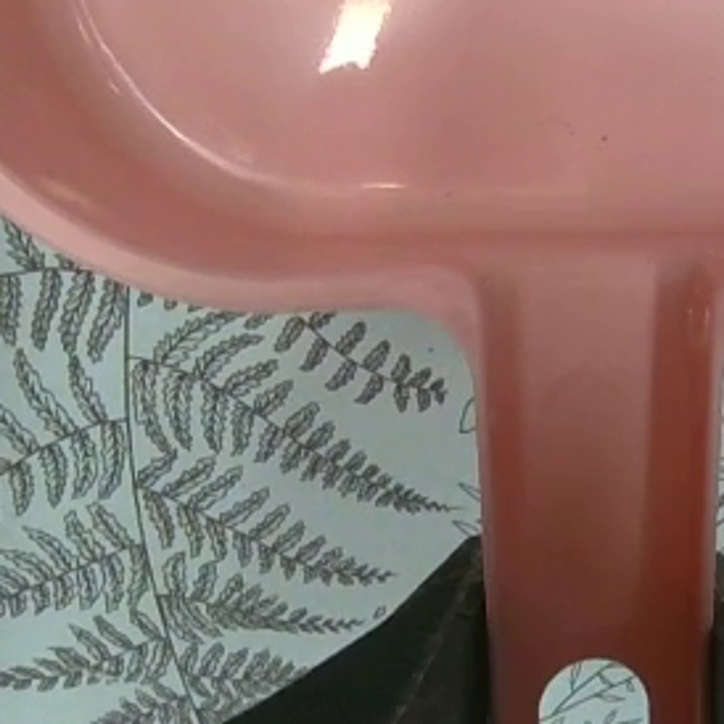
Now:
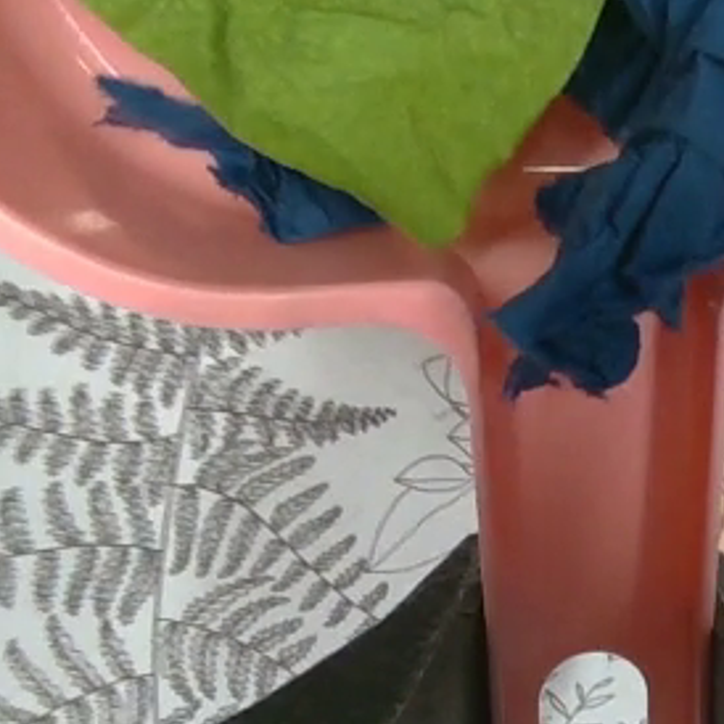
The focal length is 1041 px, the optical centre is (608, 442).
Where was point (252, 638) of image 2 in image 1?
[226, 381]
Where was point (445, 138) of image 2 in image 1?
moved
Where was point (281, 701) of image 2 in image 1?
on the gripper
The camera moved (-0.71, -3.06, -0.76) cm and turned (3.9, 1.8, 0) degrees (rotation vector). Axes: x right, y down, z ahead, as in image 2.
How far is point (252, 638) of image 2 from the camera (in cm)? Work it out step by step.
In image 1: (226, 381)
Lens distortion: small
Without the rotation = (226, 381) rotated by (-3.9, -1.8, 0) degrees = (189, 452)
Shift in y = 452 - 638 = -186 px
Pixels from centre = 452 - 442 = 10 px
Depth = (focal length * move down - pixels from centre * move ahead) / shift = (1041 * (-3.06) - 10 * (-0.76)) / (-186) = (-3185.46 - (-7.6)) / (-186) = -3177.86 / (-186) = 17.1 cm
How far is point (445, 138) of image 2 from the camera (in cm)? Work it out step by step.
In image 1: it moved, so can't triangulate
Estimated depth: about 10.0 cm
